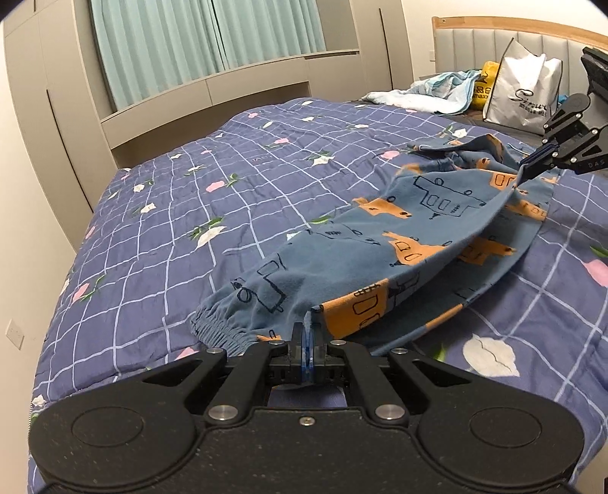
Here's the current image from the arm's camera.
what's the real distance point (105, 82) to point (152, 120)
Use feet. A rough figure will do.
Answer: approximately 2 feet
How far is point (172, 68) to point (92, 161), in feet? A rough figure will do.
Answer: approximately 3 feet
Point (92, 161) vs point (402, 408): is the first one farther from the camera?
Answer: yes
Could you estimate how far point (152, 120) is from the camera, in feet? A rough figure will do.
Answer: approximately 5 feet
